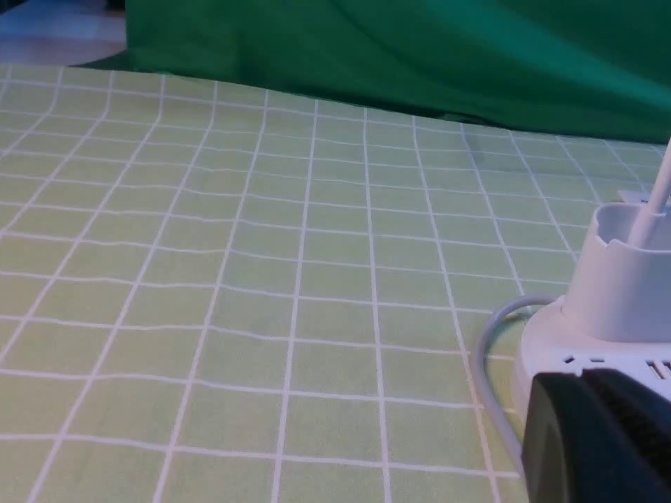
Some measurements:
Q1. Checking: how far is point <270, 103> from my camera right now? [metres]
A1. It's 0.673 m away.

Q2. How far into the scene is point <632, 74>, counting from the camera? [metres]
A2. The camera is 0.636 m from point <632, 74>.

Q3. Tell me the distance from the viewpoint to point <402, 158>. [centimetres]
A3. Close to 58.2 cm.

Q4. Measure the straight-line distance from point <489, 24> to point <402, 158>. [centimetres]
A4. It's about 16.8 cm.

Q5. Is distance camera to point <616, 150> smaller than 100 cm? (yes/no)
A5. yes

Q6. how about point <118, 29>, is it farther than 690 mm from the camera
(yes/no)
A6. yes

